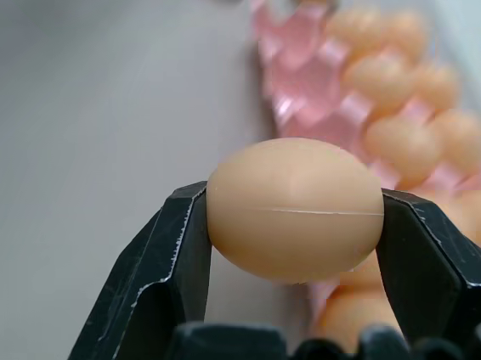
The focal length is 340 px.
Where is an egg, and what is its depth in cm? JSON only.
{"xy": [295, 205], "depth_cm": 7.9}
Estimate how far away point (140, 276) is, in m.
0.060
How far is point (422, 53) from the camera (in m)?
0.232
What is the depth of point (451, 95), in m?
0.201
